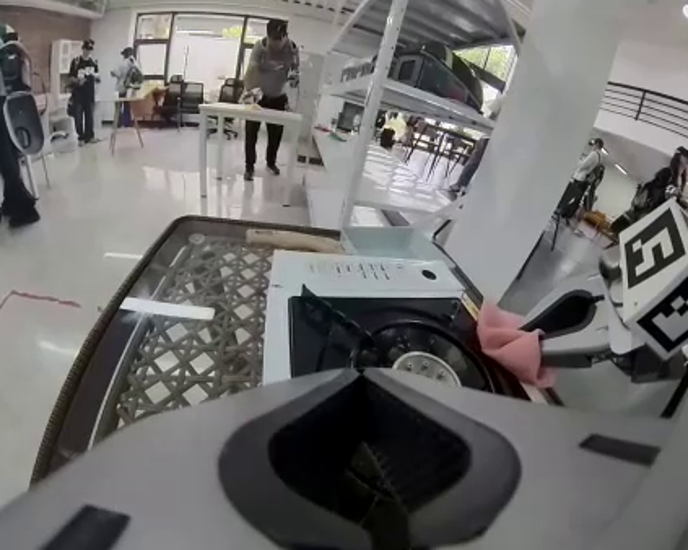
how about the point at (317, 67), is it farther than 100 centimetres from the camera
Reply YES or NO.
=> YES
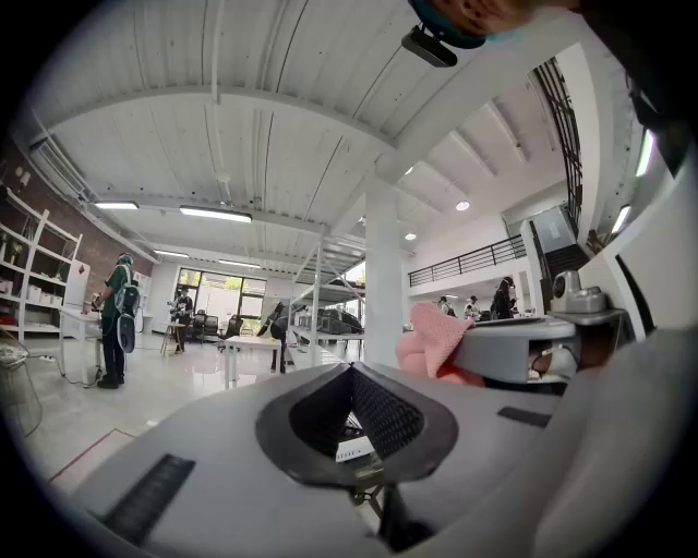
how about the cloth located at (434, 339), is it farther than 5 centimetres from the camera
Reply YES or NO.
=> YES
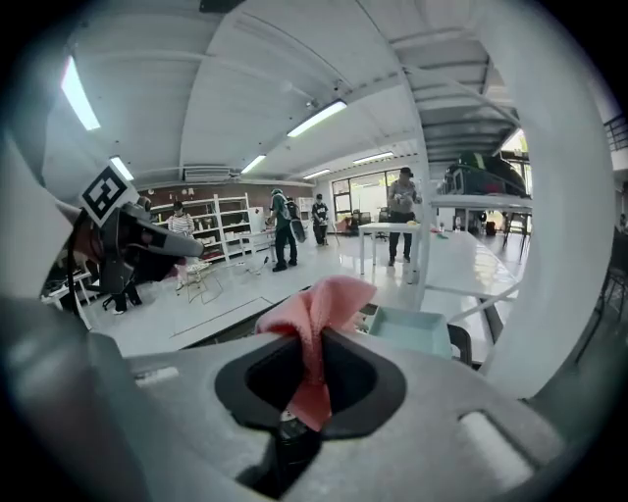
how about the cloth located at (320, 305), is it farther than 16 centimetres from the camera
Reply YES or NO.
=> NO
